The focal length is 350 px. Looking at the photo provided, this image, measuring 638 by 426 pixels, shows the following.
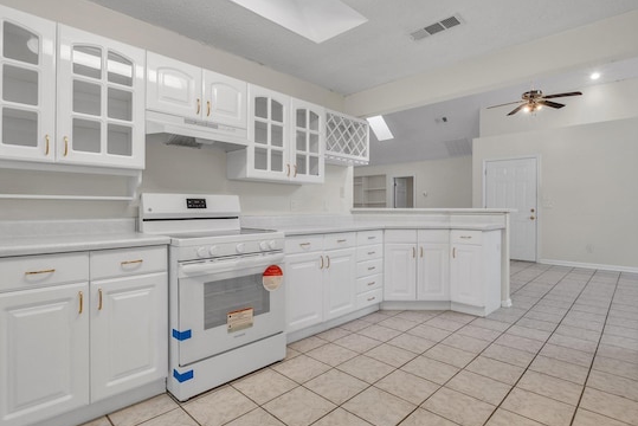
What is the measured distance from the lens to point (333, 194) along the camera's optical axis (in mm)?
4257

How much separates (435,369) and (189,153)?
2.43m

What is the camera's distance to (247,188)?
3265 mm

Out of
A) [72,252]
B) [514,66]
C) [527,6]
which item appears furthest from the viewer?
[514,66]

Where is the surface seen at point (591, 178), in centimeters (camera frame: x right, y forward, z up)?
(466, 590, 60)

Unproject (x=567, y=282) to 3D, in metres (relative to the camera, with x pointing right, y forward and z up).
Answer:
(3.52, 4.88, -0.98)

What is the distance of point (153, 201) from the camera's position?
2406 mm

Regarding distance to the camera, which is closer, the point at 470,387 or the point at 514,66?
the point at 470,387

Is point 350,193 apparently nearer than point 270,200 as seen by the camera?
No

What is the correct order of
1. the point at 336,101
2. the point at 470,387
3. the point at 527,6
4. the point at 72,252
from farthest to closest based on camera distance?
the point at 336,101, the point at 527,6, the point at 470,387, the point at 72,252

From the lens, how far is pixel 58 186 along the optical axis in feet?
7.19

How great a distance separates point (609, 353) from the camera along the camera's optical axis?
255 centimetres

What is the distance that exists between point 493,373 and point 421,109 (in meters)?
6.12

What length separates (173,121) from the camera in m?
2.36

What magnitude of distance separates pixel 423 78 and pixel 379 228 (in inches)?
67.3

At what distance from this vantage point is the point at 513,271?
565cm

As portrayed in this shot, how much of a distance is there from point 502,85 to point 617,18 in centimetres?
89

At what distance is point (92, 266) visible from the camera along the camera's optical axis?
1.72 meters

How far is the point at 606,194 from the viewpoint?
575 cm

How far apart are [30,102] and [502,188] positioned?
7244 millimetres

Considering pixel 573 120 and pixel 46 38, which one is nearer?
pixel 46 38

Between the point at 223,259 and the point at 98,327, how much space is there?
0.70m

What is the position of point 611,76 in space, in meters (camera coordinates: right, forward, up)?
(4.67, 5.51, 2.19)
